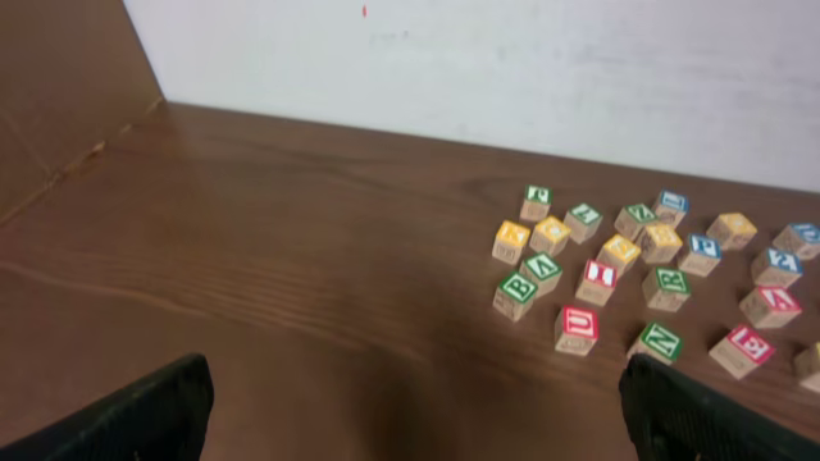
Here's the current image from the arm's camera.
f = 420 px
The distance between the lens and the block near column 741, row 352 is 35.6 cm.
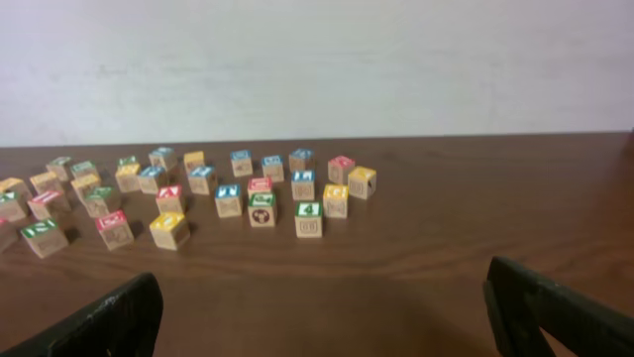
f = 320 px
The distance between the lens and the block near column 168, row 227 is 35.9 cm.
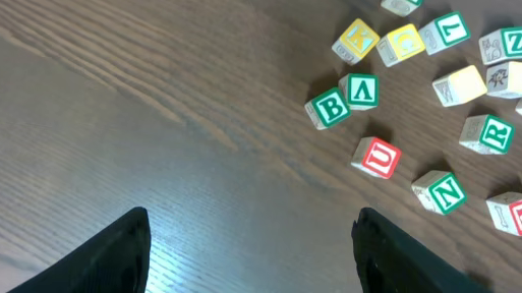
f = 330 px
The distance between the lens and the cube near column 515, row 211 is 30.7 cm.
